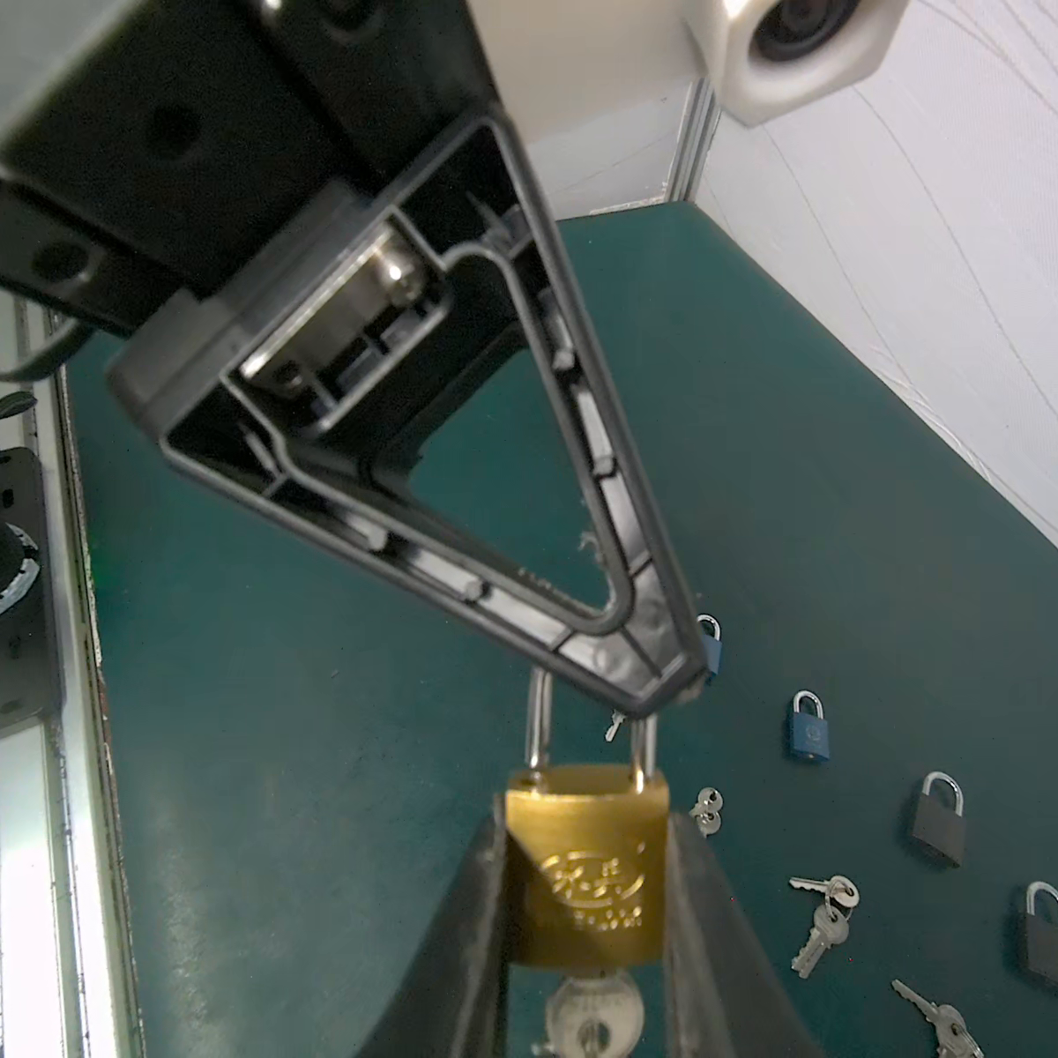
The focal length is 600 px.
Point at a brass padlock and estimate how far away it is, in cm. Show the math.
Location: (584, 813)
Endpoints: (505, 819), (666, 826)
Apparent size = √((666 − 505)² + (826 − 819)²) = 161 px
Actual size ≈ 2.4 cm
Depth = focal length × actual size / apparent size = 600 × 2.4 / 161 = 8.9 cm
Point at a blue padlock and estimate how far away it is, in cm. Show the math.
Location: (807, 729)
Endpoints: (808, 690), (808, 760)
Apparent size = 760 − 690 = 70 px
Actual size ≈ 4.8 cm
Depth = focal length × actual size / apparent size = 600 × 4.8 / 70 = 41.1 cm
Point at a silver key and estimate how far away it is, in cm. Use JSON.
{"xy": [942, 1016], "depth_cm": 32.1}
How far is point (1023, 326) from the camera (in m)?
0.535
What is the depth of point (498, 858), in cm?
8.2
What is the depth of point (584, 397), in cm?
8.8
